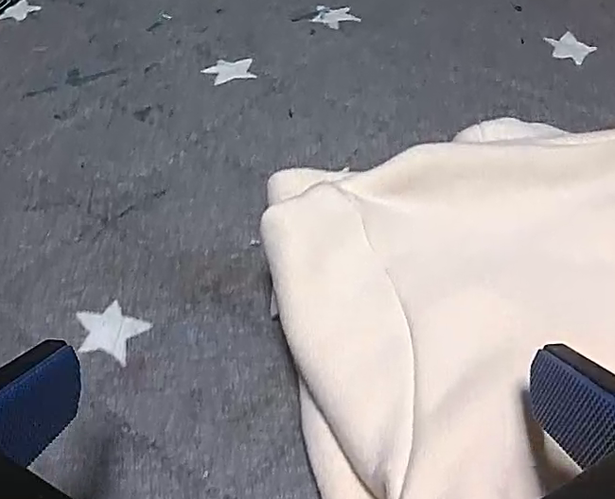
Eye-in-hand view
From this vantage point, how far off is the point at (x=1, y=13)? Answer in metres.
0.364 m

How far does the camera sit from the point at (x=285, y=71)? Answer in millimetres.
311 mm

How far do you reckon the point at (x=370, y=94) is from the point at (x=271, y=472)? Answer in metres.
0.174 m

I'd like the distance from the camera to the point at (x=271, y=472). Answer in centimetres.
18.4 cm

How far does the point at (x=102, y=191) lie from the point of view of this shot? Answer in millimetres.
259 mm

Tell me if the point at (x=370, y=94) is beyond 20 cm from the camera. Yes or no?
yes

